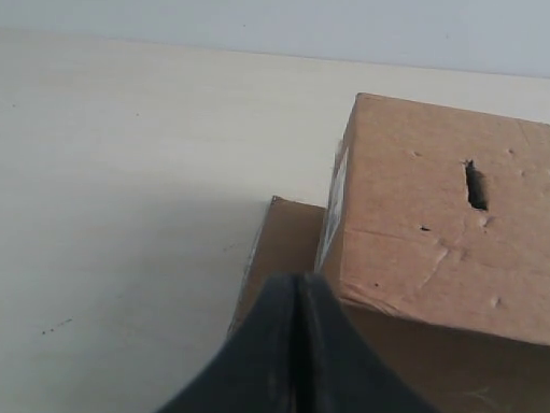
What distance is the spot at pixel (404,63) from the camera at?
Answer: It's 0.674 m away.
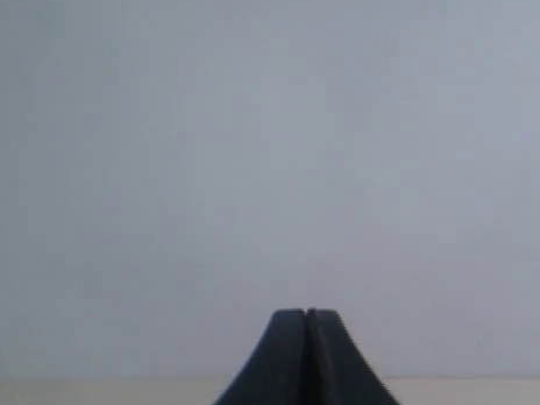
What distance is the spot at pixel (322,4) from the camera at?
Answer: It's 0.594 m away.
